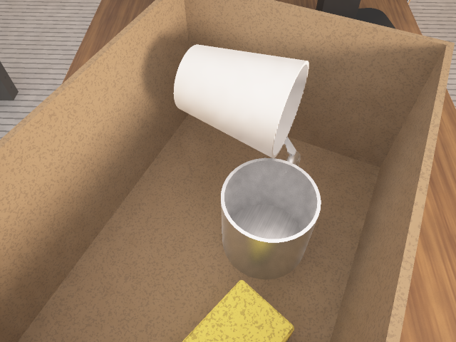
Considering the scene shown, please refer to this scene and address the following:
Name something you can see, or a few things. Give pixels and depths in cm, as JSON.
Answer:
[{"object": "mug", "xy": [268, 214], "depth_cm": 39.6}]

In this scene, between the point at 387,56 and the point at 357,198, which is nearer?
the point at 387,56

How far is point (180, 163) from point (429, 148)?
27.7 cm

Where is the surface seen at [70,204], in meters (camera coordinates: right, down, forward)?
(-0.139, 0.029, 0.327)

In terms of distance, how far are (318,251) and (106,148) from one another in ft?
0.761

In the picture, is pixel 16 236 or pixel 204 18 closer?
pixel 16 236

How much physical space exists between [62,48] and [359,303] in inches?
70.82

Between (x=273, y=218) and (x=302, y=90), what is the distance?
13.5 centimetres

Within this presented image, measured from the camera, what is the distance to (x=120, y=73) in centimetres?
32.8

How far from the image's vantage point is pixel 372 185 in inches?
16.60

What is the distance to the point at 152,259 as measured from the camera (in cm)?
37.0

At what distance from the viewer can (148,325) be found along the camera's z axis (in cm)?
33.2

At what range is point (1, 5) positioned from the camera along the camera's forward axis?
192.1cm

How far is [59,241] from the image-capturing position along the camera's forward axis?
331mm

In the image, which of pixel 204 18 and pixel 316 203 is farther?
pixel 204 18

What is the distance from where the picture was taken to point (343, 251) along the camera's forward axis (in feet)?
1.228

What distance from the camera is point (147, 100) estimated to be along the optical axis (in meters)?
0.385

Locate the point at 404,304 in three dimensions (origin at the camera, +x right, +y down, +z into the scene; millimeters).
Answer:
(85, 65, 179)
